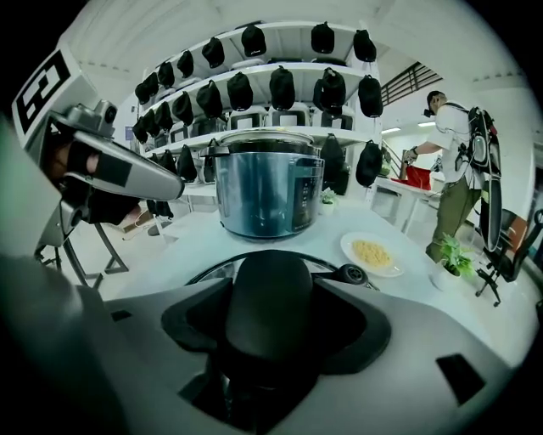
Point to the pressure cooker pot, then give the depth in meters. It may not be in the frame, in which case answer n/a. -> column 265, row 190, 0.206 meters
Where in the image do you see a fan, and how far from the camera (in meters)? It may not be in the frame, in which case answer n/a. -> n/a
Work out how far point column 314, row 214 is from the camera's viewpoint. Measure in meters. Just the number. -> 0.271
